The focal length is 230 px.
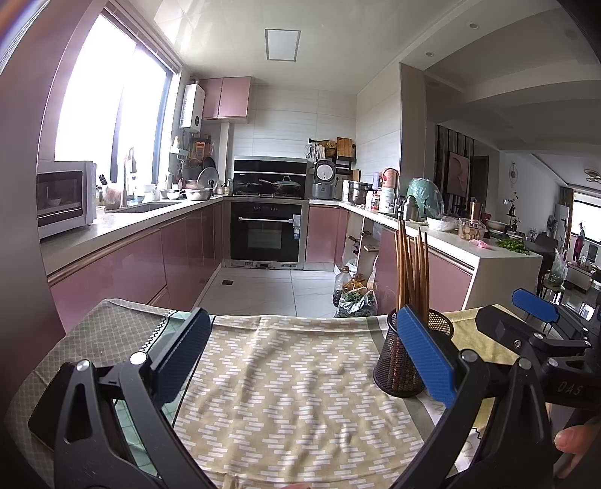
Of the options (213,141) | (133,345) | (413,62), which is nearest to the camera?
(133,345)

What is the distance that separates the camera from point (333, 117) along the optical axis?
2.754 m

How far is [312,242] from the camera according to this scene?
2553mm

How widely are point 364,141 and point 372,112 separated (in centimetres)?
38.9

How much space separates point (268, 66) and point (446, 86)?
2.120m

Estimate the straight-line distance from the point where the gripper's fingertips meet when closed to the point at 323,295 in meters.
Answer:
1.993

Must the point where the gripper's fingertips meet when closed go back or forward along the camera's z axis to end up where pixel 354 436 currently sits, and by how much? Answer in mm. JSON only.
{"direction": "forward", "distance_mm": 49}

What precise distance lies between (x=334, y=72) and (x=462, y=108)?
1.745 m

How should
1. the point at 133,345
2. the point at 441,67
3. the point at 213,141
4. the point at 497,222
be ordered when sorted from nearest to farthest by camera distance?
the point at 133,345 → the point at 441,67 → the point at 497,222 → the point at 213,141

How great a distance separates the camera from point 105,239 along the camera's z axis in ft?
1.804

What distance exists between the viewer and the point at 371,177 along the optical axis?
237.4 centimetres

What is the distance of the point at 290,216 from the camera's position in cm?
244.6

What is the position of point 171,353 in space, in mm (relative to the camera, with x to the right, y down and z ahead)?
(-52, 43, 72)

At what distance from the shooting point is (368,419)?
0.663 ft

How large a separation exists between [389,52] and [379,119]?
75.6 cm

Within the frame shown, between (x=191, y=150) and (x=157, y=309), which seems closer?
(x=157, y=309)

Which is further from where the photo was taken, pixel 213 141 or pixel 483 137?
pixel 483 137

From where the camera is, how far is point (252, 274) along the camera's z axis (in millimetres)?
2380

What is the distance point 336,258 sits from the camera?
2.570m

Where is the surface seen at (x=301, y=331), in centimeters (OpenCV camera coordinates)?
(-0.3, 14.8, 36.7)

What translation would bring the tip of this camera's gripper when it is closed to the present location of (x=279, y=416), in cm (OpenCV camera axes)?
(-2.7, 16.1, 7.5)

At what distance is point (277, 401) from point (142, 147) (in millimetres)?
2319

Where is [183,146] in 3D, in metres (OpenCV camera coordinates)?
(-1.336, -1.077, 2.174)

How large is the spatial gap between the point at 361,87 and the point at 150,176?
8.899ft

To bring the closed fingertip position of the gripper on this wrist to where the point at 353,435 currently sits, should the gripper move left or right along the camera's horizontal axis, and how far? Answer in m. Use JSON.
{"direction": "right", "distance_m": 0.055}

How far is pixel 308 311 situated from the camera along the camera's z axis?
5.858 ft
